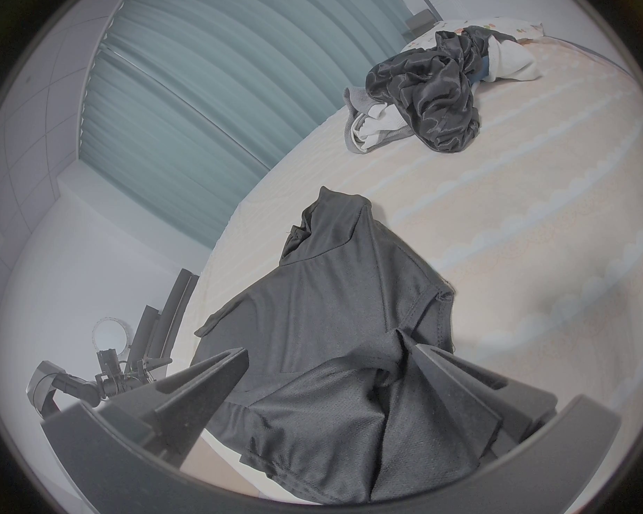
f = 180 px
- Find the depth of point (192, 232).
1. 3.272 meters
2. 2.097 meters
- 2
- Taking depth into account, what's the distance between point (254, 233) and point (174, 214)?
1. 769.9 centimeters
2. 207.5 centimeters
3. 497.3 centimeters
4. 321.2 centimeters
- 2
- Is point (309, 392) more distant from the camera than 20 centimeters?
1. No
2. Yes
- 1
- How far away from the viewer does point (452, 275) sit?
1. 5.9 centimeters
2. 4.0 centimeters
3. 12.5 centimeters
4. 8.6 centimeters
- 3
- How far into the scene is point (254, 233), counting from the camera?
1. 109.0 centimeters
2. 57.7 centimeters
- 2
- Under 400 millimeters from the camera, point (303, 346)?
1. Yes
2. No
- 1
